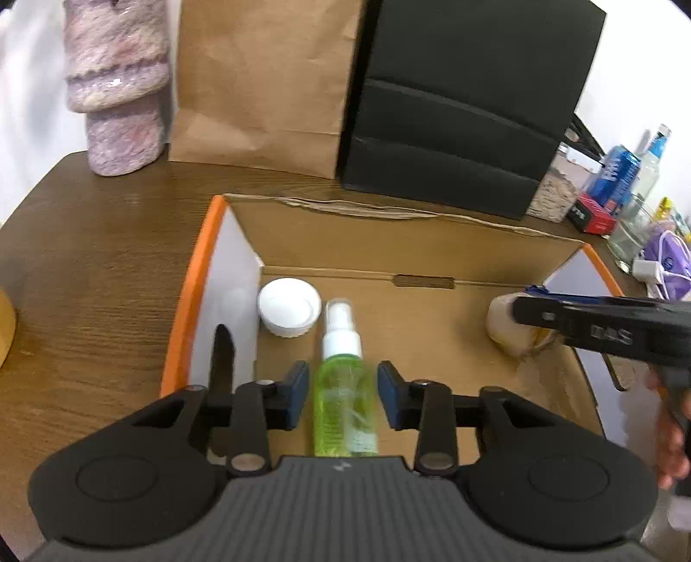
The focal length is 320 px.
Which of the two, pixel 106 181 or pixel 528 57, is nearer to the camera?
pixel 528 57

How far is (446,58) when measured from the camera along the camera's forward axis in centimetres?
24.4

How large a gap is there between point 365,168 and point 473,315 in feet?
0.631

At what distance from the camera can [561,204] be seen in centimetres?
39.3

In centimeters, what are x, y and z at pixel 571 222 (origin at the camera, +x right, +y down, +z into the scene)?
(38.7, -11.2, 44.2)

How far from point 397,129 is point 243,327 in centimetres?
25.0

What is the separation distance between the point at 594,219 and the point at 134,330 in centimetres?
61.6

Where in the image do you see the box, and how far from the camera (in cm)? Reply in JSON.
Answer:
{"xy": [197, 277], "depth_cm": 13.9}

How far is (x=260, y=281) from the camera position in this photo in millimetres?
228

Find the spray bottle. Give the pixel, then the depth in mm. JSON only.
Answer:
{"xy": [343, 388], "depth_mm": 163}

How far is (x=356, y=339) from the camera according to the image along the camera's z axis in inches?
7.38

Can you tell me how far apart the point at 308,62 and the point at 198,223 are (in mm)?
198

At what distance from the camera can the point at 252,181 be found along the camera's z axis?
327 mm

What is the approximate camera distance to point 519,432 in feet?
0.214

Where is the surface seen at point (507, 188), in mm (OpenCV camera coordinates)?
(206, -126, 356)

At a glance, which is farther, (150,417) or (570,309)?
(570,309)

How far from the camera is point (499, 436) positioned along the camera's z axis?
0.066 m

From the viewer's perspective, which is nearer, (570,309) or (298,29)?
(570,309)

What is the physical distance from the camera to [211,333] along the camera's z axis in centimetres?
14.3
